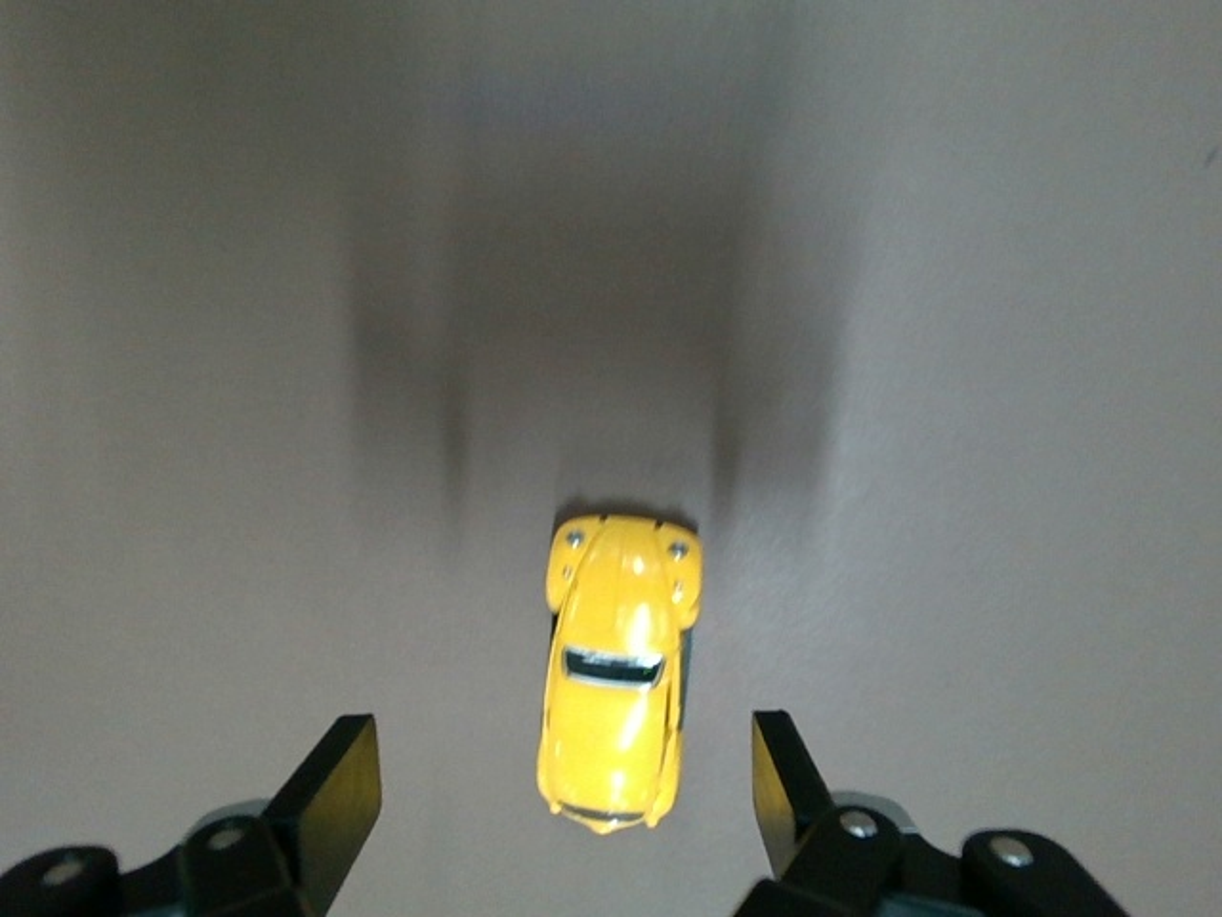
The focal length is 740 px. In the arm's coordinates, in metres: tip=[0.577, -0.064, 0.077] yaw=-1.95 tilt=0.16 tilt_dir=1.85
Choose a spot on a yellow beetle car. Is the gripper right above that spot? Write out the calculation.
Yellow beetle car: at (617, 669)
Going straight down, the gripper lands at: (592, 648)
Error right in the image ≈ 0.007 m
Error up in the image ≈ -0.006 m
Image right, in the arm's axes = (cos(yaw), sin(yaw)) = (cos(-1.95), sin(-1.95)) = (-0.370, -0.929)
Image up, in the arm's axes = (-sin(yaw), cos(yaw)) = (0.929, -0.370)
Move = error right × image right + error up × image up = 0.007 × (-0.370, -0.929) + (-0.006) × (0.929, -0.370) = (-0.008, -0.004) m
Goal = tip + move = (0.577, -0.064) + (-0.008, -0.004) = (0.569, -0.068) m
Length of the move = √((-0.008)² + (-0.004)²) = 0.009 m
Lined up (within 0.02 m)? 0.009 < 0.02, so yes
